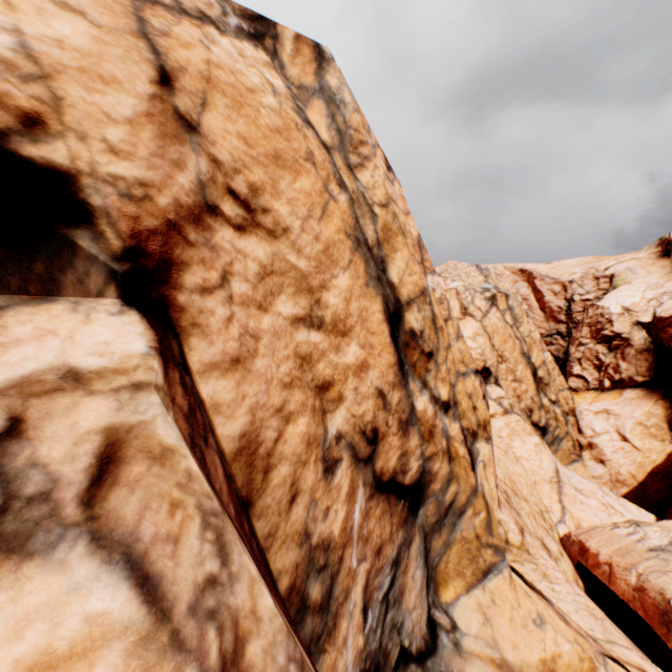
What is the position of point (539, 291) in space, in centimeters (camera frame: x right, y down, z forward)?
(2751, -604, 4550)

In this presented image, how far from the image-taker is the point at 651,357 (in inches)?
1218

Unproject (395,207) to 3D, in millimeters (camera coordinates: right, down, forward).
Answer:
(1597, -3463, 9047)

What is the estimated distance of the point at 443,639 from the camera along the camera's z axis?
8016mm

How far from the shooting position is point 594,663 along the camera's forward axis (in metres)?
8.27

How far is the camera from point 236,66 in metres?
5.65

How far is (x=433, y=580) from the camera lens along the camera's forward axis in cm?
862

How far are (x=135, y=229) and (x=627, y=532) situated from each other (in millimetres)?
22546

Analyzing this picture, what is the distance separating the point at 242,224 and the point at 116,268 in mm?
2113

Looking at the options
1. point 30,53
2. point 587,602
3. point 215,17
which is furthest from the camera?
point 587,602

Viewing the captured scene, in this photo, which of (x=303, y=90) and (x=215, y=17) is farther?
(x=303, y=90)

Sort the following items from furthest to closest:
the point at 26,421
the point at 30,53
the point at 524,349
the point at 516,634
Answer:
the point at 524,349 → the point at 516,634 → the point at 30,53 → the point at 26,421

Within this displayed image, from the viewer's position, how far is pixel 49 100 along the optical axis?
10.4 ft

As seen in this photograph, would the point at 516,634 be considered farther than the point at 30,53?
Yes

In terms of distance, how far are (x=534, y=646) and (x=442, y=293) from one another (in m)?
9.46

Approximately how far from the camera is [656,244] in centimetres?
4097

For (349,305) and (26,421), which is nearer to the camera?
(26,421)

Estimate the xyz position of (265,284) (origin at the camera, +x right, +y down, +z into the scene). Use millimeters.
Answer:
(-1093, -802, 5184)

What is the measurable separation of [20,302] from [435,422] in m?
8.34

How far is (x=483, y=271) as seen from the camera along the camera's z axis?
34344 millimetres

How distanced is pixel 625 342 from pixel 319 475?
39372 millimetres

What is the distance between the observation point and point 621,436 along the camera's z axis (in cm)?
2973

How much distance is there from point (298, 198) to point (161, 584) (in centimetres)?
571
